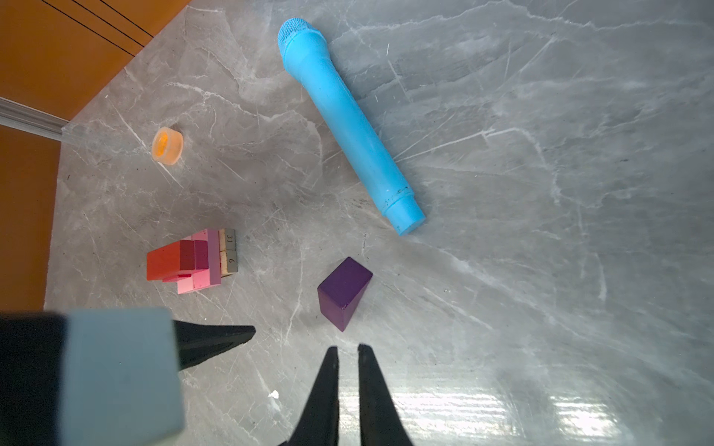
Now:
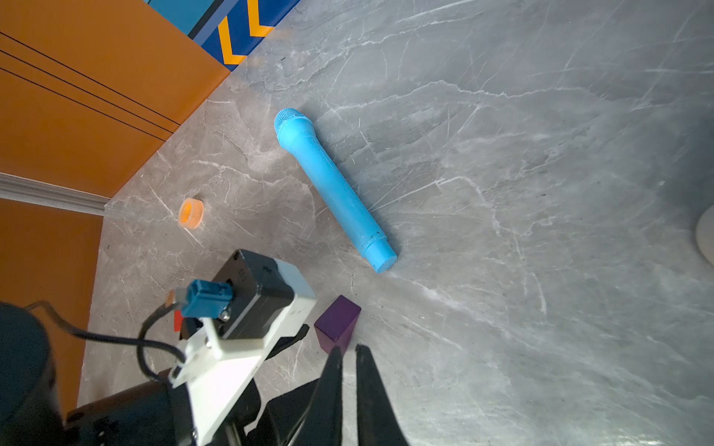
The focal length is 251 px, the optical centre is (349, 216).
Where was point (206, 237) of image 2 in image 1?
[186, 176]
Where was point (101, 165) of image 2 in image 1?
[54, 78]
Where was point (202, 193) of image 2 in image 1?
[181, 123]
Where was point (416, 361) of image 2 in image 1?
[435, 338]
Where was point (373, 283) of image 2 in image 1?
[389, 247]
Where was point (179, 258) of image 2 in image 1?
[153, 198]
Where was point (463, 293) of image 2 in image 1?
[502, 268]
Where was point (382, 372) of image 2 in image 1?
[392, 346]
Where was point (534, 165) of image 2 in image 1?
[618, 122]
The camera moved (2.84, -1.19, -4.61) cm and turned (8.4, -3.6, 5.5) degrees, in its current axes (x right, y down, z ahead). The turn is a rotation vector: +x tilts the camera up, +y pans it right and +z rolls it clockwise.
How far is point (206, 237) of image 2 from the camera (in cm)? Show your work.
In image 1: (186, 176)
Lens distortion: small
With the camera's turn undone = (186, 176) rotated by (-8.4, 3.6, -5.5) degrees = (208, 228)
Disparity in y = 228 - 237 = -9 px, too small to triangulate
Depth ≈ 43.2 cm
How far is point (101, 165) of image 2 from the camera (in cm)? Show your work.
In image 1: (54, 78)
Lens distortion: small, but non-square pixels can throw off triangulation
Depth ≈ 67.2 cm
